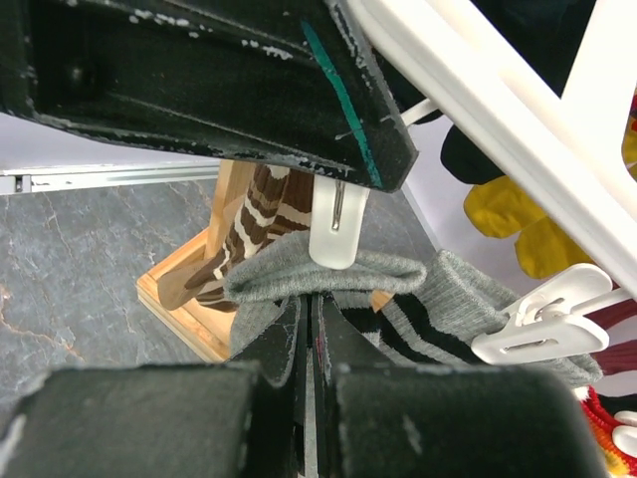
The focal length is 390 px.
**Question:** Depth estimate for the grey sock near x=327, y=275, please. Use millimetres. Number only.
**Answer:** 127

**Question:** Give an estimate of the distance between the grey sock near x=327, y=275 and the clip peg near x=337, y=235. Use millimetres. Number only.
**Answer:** 18

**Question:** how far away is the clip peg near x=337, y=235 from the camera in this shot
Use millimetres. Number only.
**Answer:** 114

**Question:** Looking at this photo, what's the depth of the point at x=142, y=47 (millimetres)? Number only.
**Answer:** 70

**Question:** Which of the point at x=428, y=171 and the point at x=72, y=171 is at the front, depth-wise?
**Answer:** point at x=72, y=171

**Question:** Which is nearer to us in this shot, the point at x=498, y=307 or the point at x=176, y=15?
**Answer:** point at x=176, y=15

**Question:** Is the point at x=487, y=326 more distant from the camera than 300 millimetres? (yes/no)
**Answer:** No.

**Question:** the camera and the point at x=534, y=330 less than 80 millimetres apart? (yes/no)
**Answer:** No.

